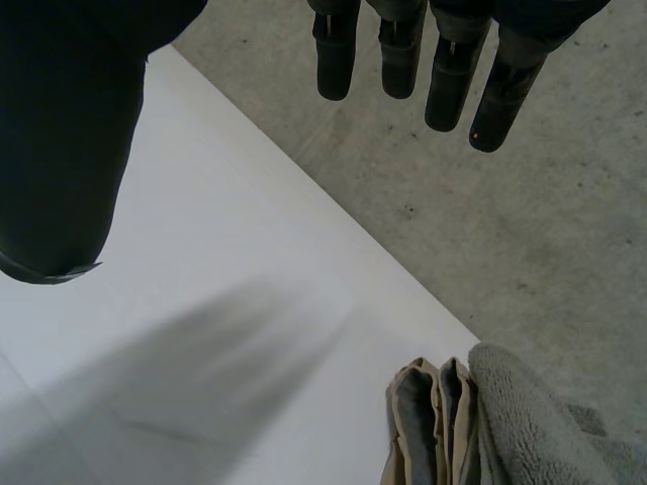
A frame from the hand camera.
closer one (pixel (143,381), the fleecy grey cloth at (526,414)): Pixel (143,381).
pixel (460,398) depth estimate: 30.1 cm.
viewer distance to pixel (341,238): 56.7 cm.
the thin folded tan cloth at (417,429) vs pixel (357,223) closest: The thin folded tan cloth at (417,429).
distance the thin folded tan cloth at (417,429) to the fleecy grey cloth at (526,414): 8.9 cm.
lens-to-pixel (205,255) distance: 33.2 cm.
